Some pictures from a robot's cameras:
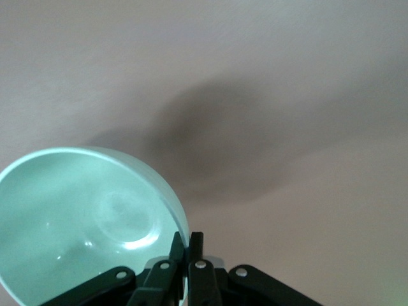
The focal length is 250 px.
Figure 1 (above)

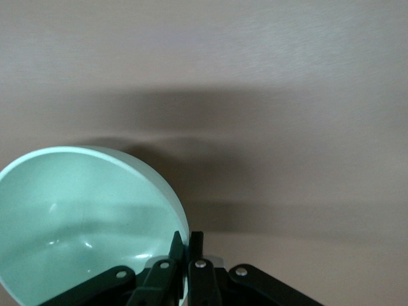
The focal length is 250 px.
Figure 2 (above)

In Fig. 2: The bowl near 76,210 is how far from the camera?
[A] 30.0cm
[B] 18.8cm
B
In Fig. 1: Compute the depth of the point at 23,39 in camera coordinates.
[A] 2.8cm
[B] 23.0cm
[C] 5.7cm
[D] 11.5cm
B
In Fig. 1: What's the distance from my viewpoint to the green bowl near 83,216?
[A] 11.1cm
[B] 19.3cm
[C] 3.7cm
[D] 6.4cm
B
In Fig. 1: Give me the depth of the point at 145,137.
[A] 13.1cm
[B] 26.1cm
B
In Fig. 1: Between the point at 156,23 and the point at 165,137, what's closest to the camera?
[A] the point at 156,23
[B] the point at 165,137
A
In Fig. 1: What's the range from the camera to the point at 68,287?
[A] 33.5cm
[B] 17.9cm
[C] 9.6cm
B
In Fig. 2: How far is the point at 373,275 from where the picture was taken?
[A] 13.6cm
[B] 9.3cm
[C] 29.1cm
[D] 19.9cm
D
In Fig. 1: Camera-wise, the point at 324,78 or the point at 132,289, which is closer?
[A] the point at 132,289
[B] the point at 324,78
A
